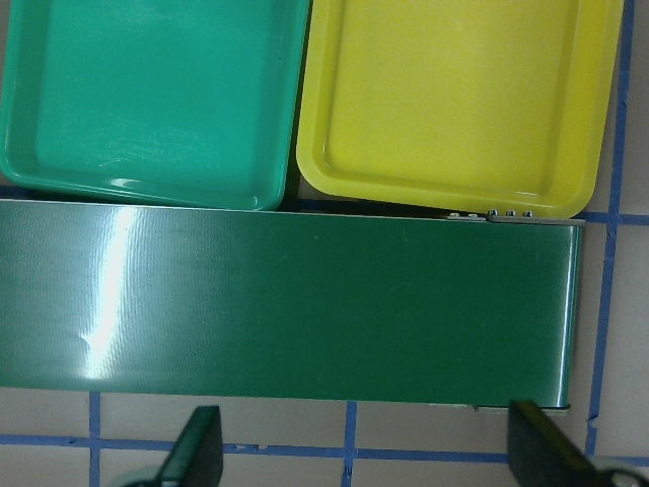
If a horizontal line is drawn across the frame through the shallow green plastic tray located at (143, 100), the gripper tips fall below it.
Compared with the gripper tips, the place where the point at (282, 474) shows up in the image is lower.
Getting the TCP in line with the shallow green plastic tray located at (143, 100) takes 178 mm left and 156 mm up.
